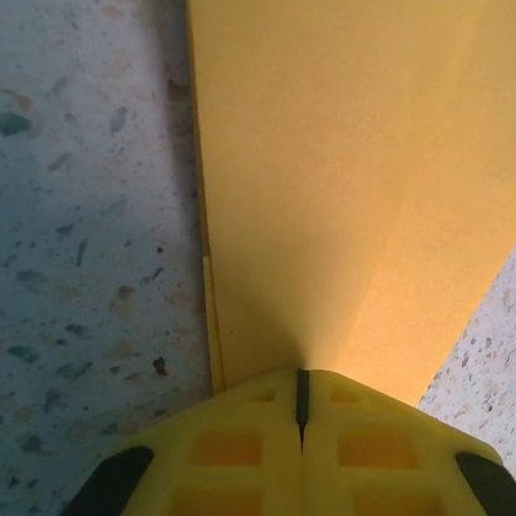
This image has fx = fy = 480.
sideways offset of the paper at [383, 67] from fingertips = Right 14 millimetres
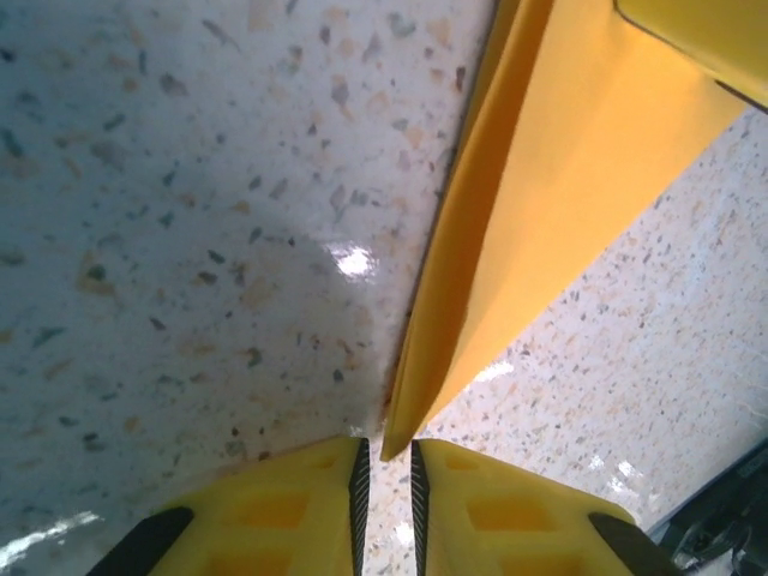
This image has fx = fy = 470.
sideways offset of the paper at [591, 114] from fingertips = Right 38 millimetres
